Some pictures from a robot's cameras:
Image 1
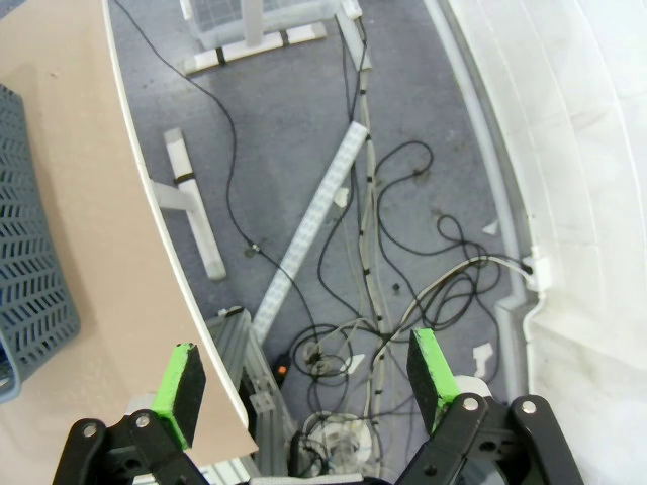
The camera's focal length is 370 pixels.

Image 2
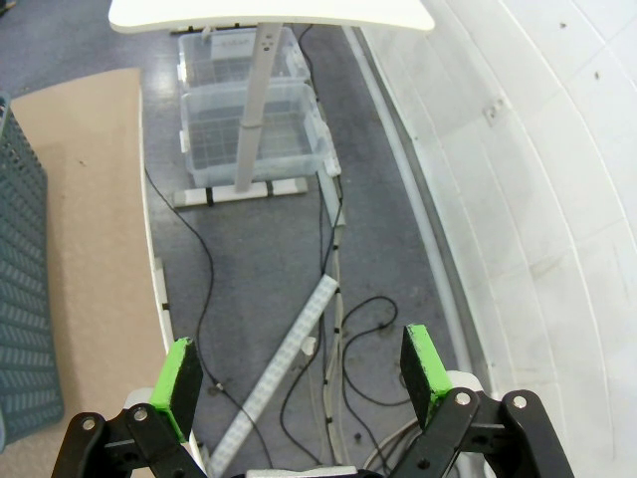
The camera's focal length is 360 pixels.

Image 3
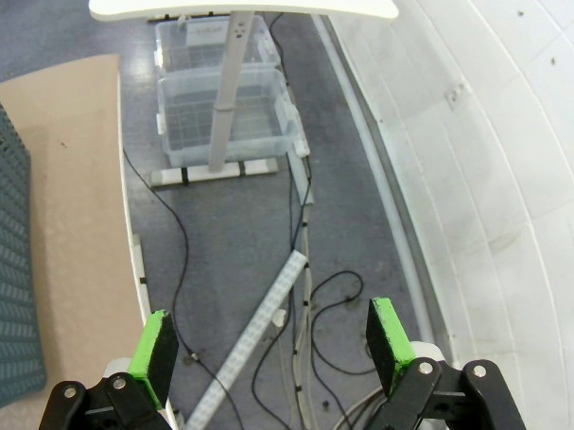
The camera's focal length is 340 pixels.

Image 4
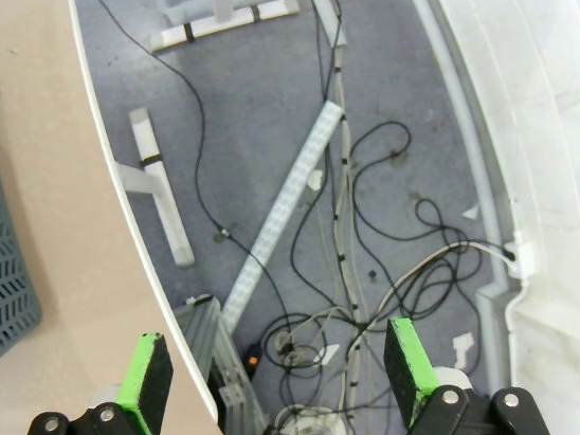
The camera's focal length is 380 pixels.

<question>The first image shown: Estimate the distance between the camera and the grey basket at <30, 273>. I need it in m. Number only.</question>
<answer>0.25</answer>
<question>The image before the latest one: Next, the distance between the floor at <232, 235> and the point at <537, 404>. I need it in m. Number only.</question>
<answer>1.26</answer>
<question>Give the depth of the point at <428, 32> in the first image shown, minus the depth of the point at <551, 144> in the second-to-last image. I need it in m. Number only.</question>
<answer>0.45</answer>
